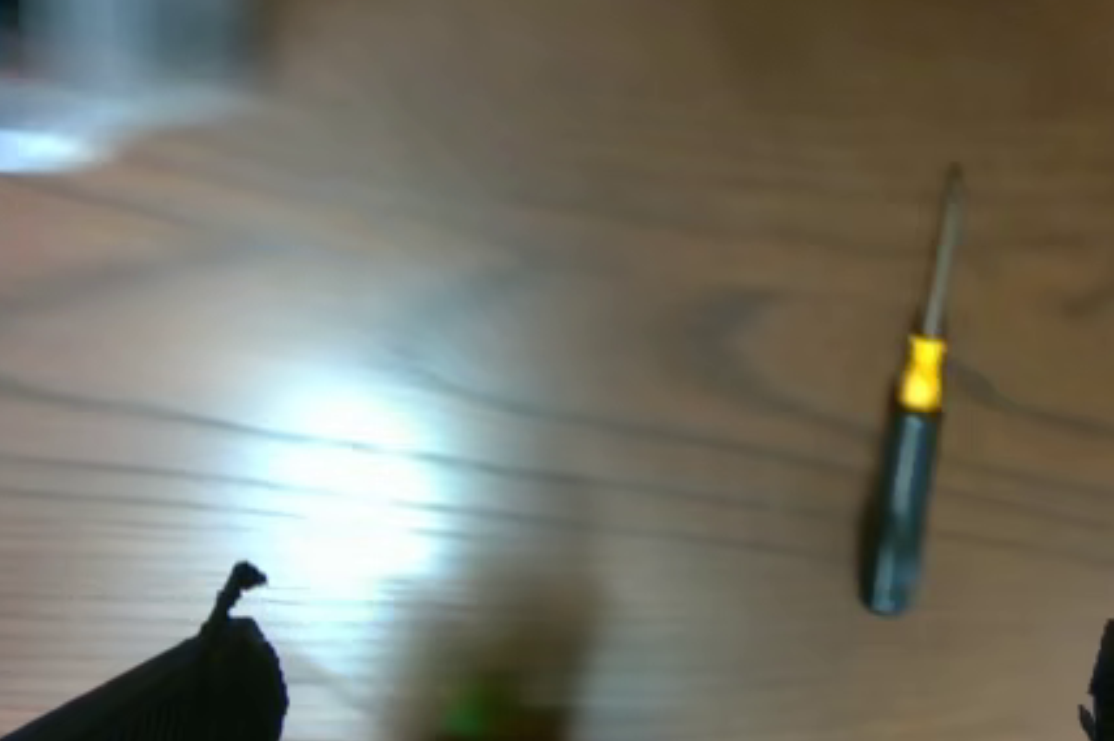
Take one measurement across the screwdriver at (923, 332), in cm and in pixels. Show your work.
Real size ≈ 15.0 cm
Endpoints: (881, 614), (949, 168)
Apparent size = √((949 - 881)² + (614 - 168)²) = 451 px
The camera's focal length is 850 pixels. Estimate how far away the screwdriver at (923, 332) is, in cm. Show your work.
Distance = focal length · real size / apparent size = 850 · 15.0 / 451 = 28.3 cm
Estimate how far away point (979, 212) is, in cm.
27.0
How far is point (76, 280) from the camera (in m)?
0.250
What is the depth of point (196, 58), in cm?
23.5
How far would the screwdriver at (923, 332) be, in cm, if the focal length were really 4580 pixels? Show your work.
Distance = focal length · real size / apparent size = 4580 · 15.0 / 451 = 152.3 cm
